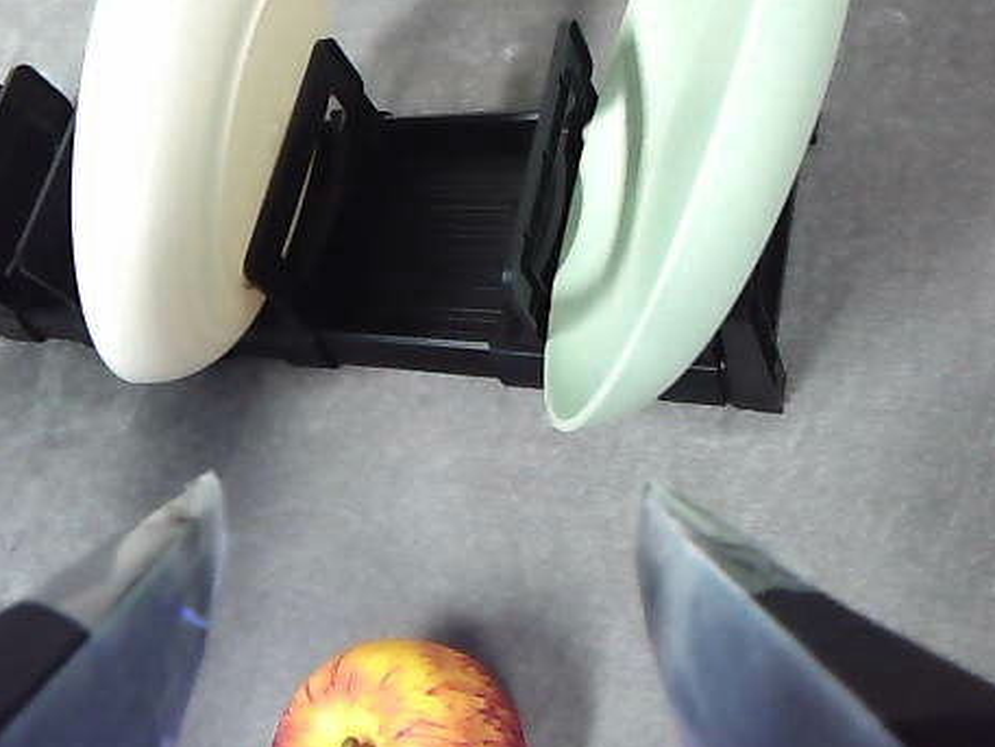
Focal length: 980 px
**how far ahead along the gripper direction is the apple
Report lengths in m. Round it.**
0.11 metres

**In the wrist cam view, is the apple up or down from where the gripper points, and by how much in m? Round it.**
down: 0.13 metres

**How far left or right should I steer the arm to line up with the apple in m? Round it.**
left: 0.01 metres

